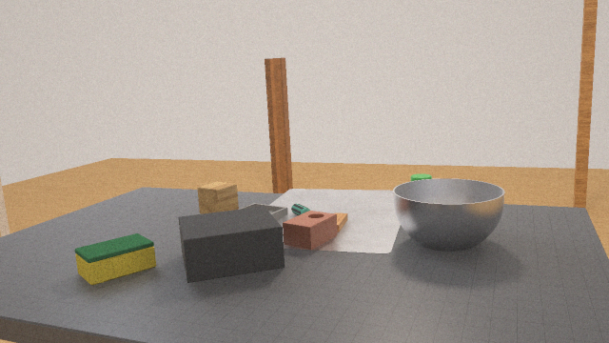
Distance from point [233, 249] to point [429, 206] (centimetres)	25
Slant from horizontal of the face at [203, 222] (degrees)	0
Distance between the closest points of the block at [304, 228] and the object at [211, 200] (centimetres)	19
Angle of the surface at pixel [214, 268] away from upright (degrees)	0
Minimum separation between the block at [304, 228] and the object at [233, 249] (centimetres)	2
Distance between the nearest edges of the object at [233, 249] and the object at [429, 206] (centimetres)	16
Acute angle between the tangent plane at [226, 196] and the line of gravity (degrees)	0
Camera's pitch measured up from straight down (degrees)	79
